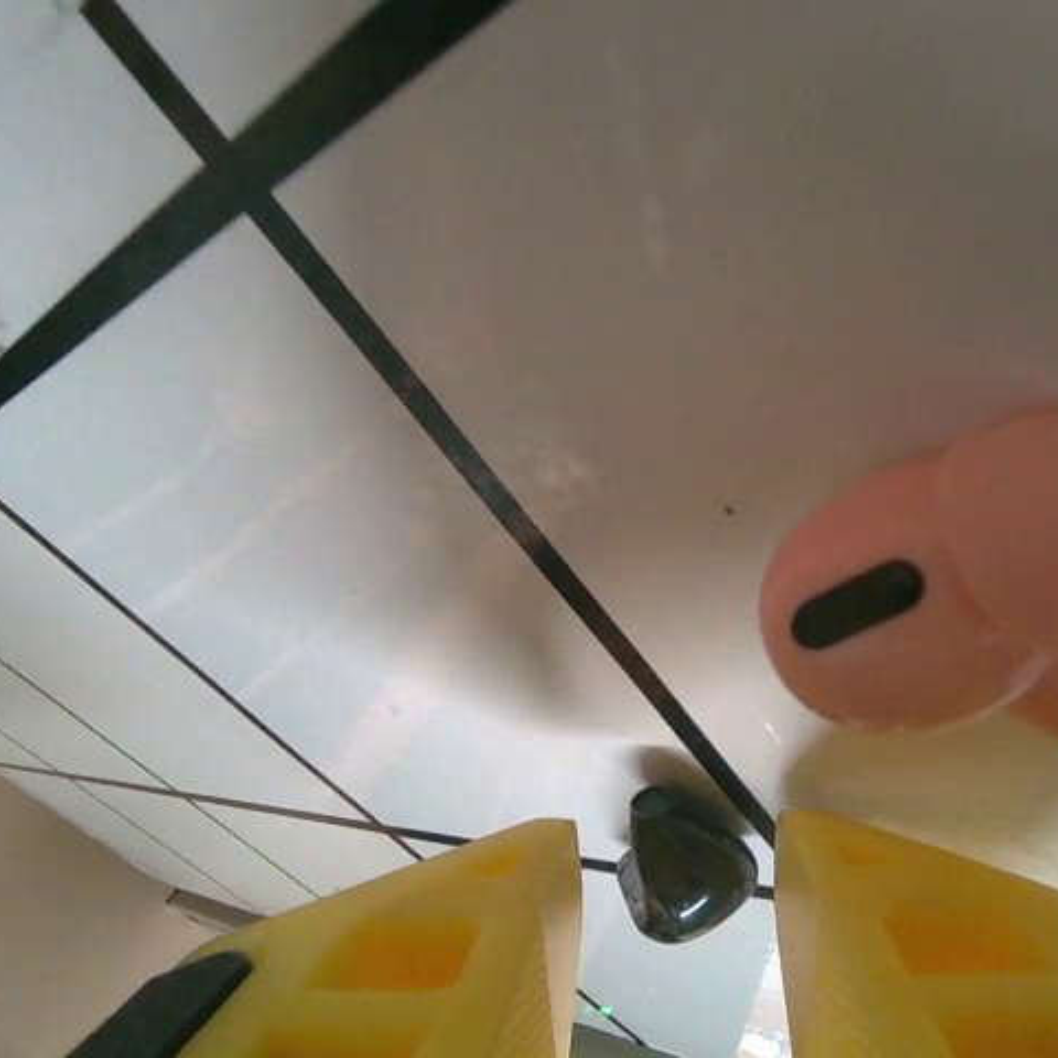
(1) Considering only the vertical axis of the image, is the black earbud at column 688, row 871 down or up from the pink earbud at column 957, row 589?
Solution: Down
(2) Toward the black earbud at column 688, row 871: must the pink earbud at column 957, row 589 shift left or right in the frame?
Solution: Left
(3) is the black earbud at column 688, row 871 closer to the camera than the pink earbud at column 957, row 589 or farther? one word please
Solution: Farther
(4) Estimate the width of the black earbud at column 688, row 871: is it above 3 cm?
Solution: No
